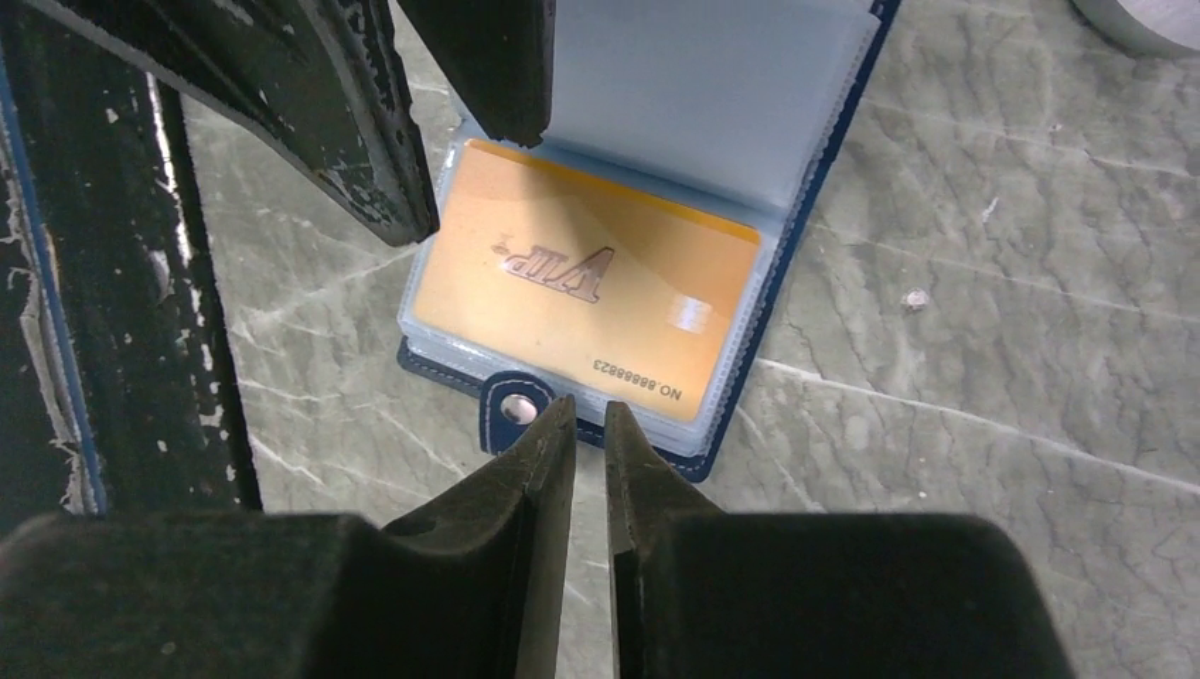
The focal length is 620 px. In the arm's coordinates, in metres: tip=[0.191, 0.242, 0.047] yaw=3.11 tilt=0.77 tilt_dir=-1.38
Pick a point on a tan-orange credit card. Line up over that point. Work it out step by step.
Tan-orange credit card: at (585, 276)
Going straight down, the gripper lands at: (619, 381)
Offset right in the image ≈ -0.006 m
Offset up in the image ≈ 0.033 m
Image right, in the arm's axes = (cos(yaw), sin(yaw)) = (cos(3.11), sin(3.11)) = (-1.000, 0.032)
Image up, in the arm's axes = (-sin(yaw), cos(yaw)) = (-0.032, -1.000)
Move = offset right * image right + offset up * image up = -0.006 * (-1.000, 0.032) + 0.033 * (-0.032, -1.000) = (0.005, -0.033) m
Goal = tip + move = (0.191, 0.242) + (0.005, -0.033) = (0.196, 0.209) m
Length of the move = sqrt(0.005^2 + (-0.033)^2) = 0.033 m
Lined up before moving (within 0.02 m)? 0.033 >= 0.02, so no
